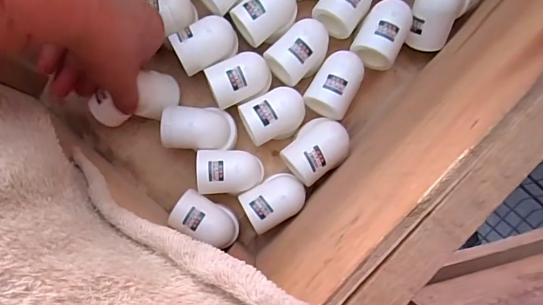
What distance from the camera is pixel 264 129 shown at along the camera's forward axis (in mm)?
332

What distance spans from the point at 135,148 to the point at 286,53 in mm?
160

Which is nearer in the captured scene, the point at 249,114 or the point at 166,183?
the point at 249,114

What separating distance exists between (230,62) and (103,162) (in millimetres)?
152

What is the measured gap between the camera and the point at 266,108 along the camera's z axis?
33.0 cm

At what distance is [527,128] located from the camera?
13.0 cm

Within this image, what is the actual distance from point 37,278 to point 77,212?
0.240ft

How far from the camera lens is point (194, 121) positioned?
333 mm

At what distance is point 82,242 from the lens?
0.17 meters

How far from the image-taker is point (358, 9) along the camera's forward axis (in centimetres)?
34.6

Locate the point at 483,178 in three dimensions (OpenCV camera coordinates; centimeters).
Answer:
(6.2, 0.8, 12.9)

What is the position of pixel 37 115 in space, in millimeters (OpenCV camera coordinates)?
(-131, -21, 226)

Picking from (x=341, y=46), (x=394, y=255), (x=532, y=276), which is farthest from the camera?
(x=532, y=276)

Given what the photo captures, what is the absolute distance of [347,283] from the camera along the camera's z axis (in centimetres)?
12.6

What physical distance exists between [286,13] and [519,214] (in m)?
0.33

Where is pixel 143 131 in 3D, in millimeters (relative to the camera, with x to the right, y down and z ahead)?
(-119, -19, 379)

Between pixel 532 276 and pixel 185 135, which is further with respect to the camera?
pixel 532 276

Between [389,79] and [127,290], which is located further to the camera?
[389,79]

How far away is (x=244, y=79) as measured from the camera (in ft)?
1.09

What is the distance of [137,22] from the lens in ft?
0.81

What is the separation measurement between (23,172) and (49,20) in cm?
7.0

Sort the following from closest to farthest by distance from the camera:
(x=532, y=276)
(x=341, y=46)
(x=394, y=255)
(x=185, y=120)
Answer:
(x=394, y=255) < (x=185, y=120) < (x=341, y=46) < (x=532, y=276)
